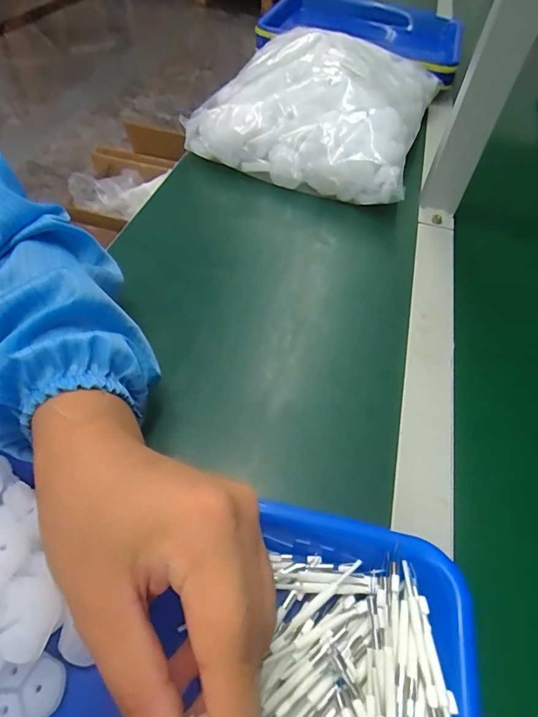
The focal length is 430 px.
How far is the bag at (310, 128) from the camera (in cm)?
57.0
